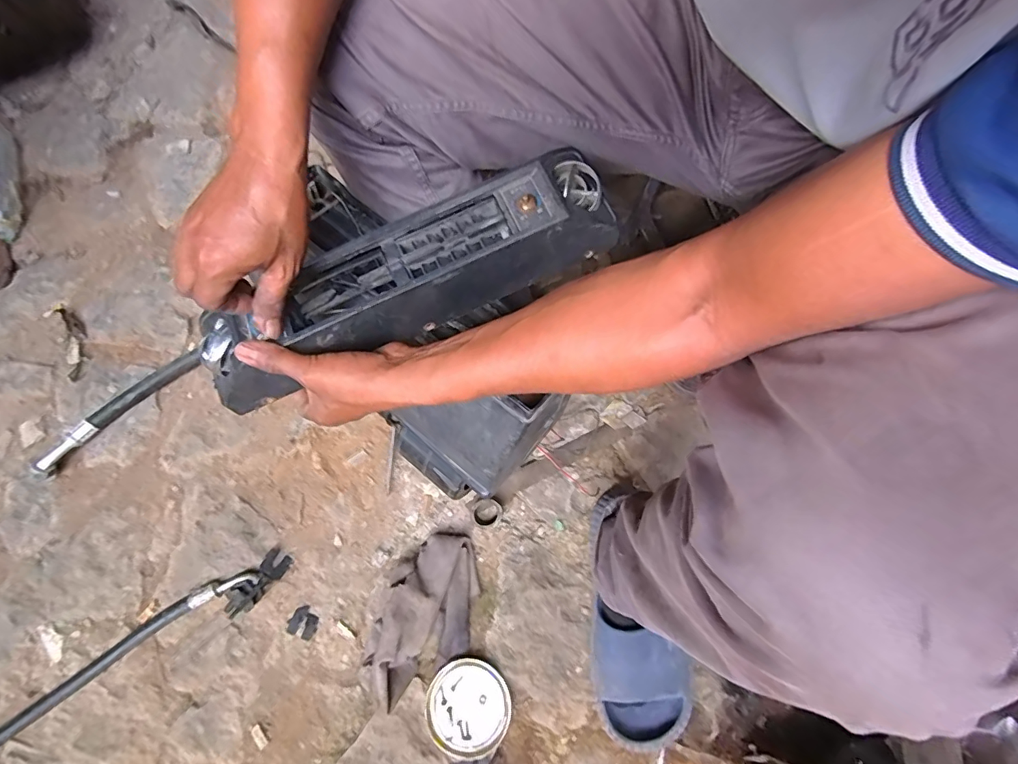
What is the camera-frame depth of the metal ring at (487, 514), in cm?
68.3
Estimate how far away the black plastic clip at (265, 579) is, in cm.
66.5
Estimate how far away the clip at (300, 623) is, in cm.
66.3
